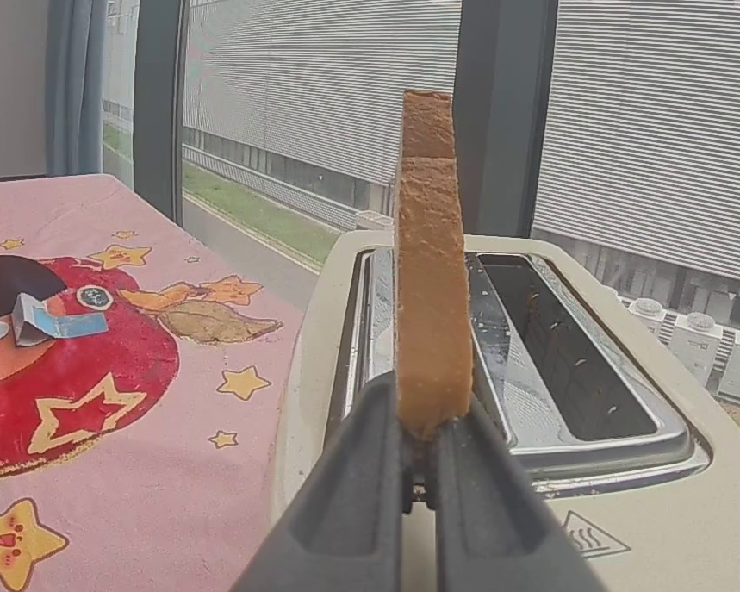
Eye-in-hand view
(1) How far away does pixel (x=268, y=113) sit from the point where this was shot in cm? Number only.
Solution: 103.9
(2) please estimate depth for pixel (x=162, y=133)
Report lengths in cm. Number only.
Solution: 152.0
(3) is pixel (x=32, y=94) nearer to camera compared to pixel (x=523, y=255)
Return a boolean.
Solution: false
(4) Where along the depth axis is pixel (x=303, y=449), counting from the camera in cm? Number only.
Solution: 10.9
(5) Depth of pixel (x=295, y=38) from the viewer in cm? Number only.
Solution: 89.8
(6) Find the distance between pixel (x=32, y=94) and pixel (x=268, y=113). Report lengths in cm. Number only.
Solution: 306.8
